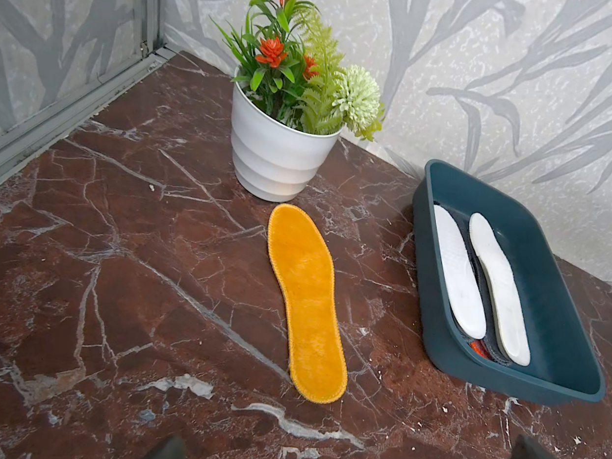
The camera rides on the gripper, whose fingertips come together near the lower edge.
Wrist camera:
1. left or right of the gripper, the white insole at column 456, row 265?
Easy: right.
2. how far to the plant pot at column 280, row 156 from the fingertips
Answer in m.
0.323 m away.
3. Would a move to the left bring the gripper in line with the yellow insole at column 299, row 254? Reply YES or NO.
YES
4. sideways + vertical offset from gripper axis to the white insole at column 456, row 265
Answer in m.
Shift 0.144 m right and 0.112 m down.
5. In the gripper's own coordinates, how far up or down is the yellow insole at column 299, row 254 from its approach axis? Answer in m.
The gripper should go 0.077 m down.
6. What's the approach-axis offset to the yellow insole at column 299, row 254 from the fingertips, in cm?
Around 29.8 cm to go.
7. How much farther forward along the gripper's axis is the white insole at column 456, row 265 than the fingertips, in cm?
Roughly 34.2 cm ahead of the tips.
